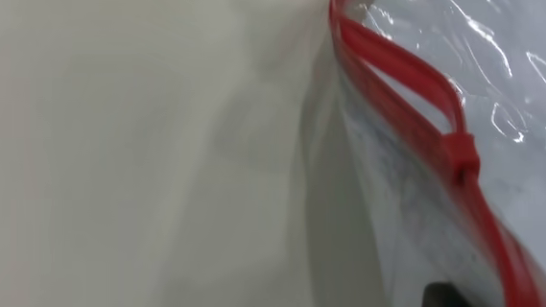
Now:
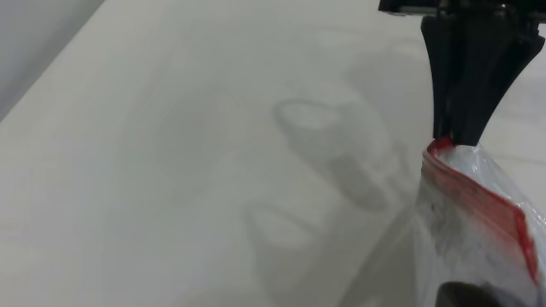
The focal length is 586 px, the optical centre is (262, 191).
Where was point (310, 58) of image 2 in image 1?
out of view
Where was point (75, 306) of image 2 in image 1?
[26, 116]
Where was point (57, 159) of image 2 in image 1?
out of view
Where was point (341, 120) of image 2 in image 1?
out of view
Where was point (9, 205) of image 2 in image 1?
out of view
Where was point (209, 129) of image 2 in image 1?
out of view
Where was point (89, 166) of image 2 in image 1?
out of view
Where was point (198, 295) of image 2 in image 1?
[178, 92]
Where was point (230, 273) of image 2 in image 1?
[218, 63]
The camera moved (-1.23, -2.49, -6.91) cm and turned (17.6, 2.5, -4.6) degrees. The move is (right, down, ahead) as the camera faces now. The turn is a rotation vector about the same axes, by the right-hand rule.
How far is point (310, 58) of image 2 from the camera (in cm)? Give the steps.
In image 1: out of view, so can't triangulate
Depth by eye ≈ 47.2 cm
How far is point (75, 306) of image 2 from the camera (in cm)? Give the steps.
In image 1: (26, 116)
Lens distortion: small
Without the rotation = (26, 116) rotated by (-17.6, -2.5, 4.6) degrees = (-6, 277)
Shift in x = -6 - 75 = -81 px
Pixels from centre = -6 - 262 = -268 px
Depth = (focal length · move right - pixels from centre · move ahead) / shift = (586 · (-1.23) - (-268) · (-6.91)) / (-81) = (-720.78 - 1851.88) / (-81) = -2572.66 / (-81) = 31.8 cm
